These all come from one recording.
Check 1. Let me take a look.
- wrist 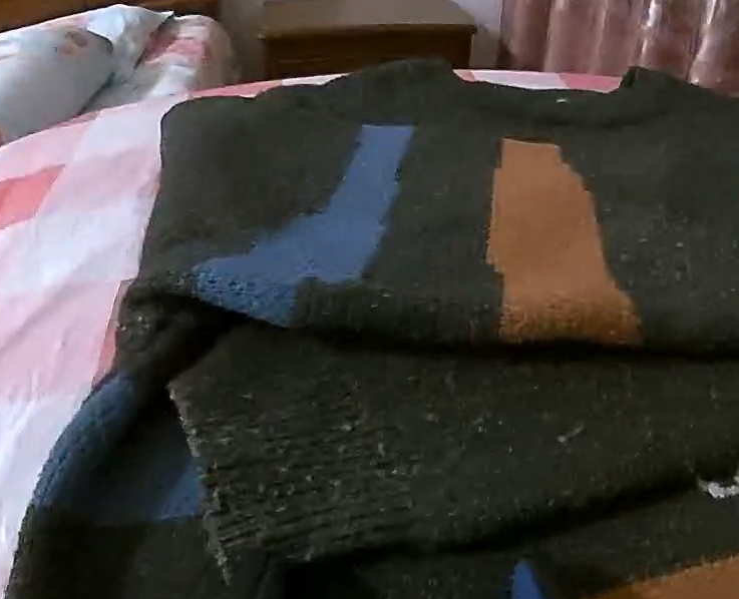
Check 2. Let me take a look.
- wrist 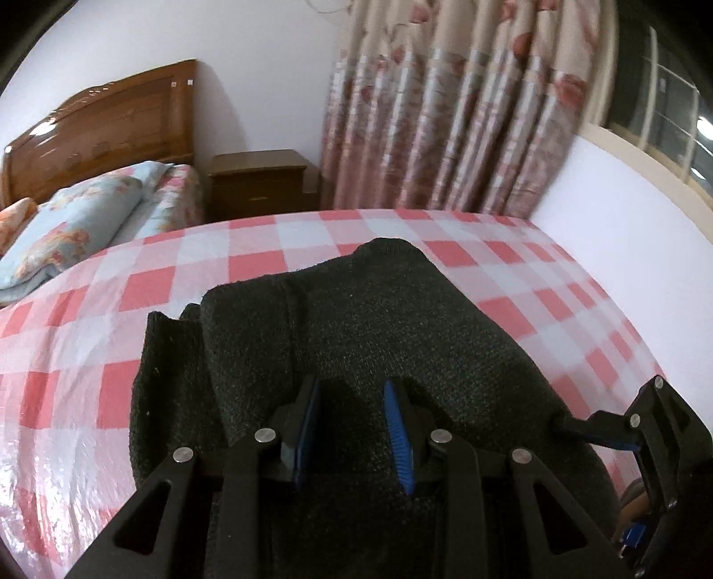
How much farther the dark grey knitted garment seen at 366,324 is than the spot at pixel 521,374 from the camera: 34mm.
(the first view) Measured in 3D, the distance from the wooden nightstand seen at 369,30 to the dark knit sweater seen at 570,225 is 1191mm.
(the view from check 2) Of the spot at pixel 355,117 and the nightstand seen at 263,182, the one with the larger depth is the nightstand seen at 263,182.
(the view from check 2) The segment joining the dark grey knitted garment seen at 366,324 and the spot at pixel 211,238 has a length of 221mm.
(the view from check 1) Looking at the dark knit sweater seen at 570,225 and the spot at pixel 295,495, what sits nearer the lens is the spot at pixel 295,495.
